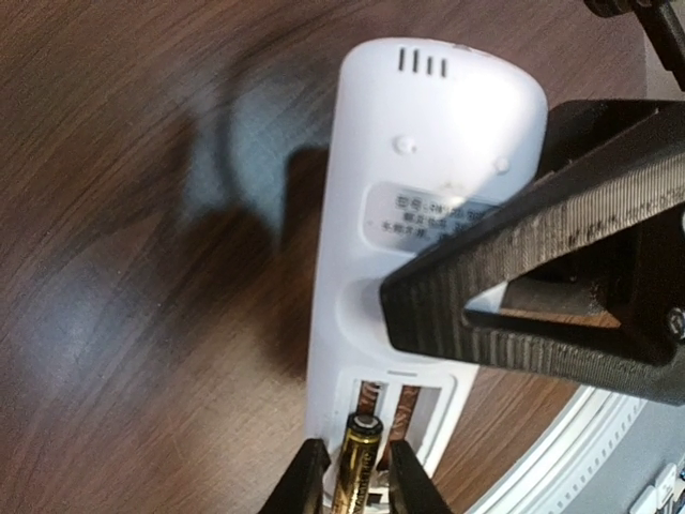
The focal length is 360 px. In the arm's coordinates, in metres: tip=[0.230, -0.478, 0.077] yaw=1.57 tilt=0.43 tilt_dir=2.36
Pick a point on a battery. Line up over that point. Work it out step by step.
Battery: at (365, 427)
Where the gripper would land: (355, 454)
Gap right in the image ≈ 0.001 m
Gap up in the image ≈ 0.012 m
Image right, in the arm's axes = (cos(yaw), sin(yaw)) = (cos(1.57), sin(1.57)) = (0.001, 1.000)
Image up, in the arm's axes = (-sin(yaw), cos(yaw)) = (-1.000, 0.001)
Move = gap right × image right + gap up × image up = 0.001 × (0.001, 1.000) + 0.012 × (-1.000, 0.001) = (-0.012, 0.001) m
Target = tip + move = (0.230, -0.478) + (-0.012, 0.001) = (0.218, -0.477) m
Length of the move = √((-0.012)² + 0.001²) = 0.012 m
Lined up to begin with (within 0.02 m)? 0.012 < 0.02, so yes
